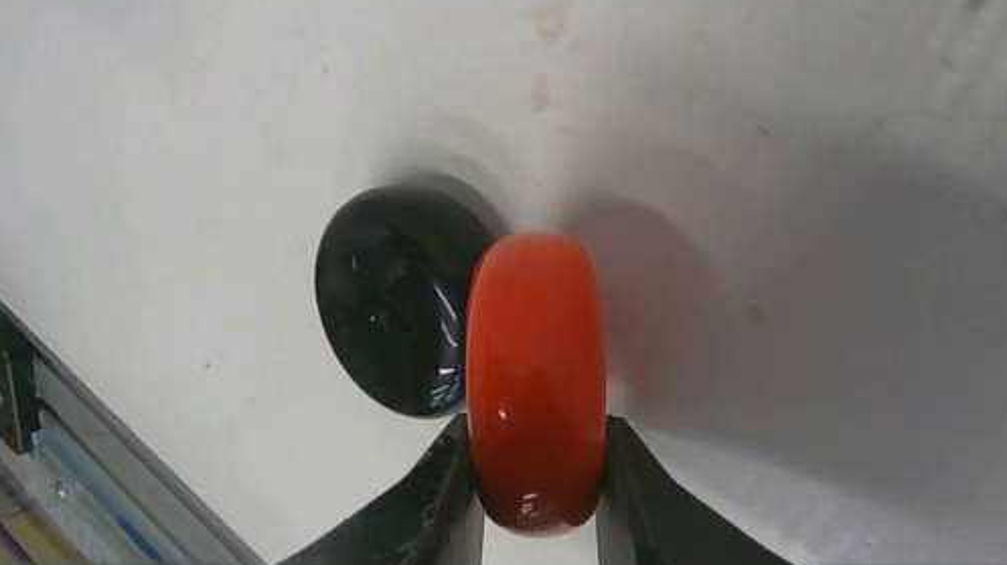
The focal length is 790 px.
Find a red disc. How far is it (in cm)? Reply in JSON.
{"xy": [535, 341], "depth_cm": 11.0}
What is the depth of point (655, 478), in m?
0.108
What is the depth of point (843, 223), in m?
0.118
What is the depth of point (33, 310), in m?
0.320
